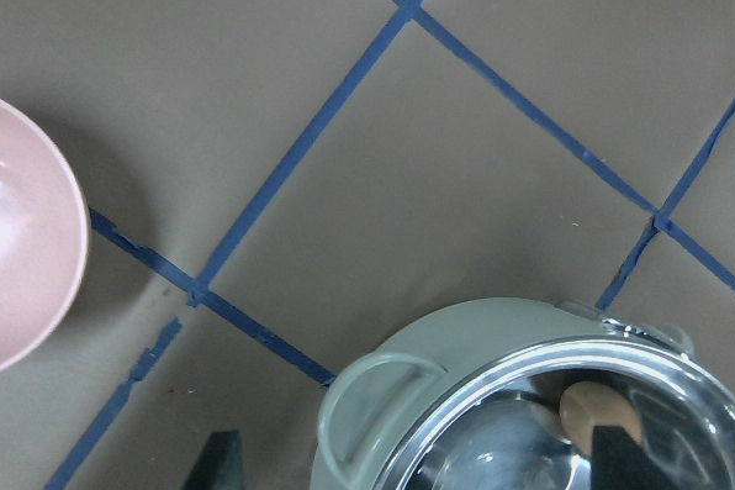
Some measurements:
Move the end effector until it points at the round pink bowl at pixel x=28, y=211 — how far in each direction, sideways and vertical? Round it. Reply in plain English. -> Depth aside, aligning with the round pink bowl at pixel x=28, y=211 needs a move of 0.22 meters left and 0.05 meters up.
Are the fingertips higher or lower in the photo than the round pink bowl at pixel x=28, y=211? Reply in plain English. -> In the photo, the fingertips appear lower than the round pink bowl at pixel x=28, y=211.
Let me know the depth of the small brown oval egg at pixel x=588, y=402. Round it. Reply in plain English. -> The estimated depth of the small brown oval egg at pixel x=588, y=402 from the camera is 0.37 meters.
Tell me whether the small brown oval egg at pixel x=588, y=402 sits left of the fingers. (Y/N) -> N
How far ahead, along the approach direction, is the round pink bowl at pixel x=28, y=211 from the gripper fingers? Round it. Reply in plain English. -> Depth-wise, along the approach, the round pink bowl at pixel x=28, y=211 lies in front of the fingers by 0.19 meters.
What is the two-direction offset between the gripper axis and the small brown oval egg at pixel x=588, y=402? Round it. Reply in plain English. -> To center the small brown oval egg at pixel x=588, y=402 on the tool axis, the gripper moves 0.13 meters right and 0.07 meters down.
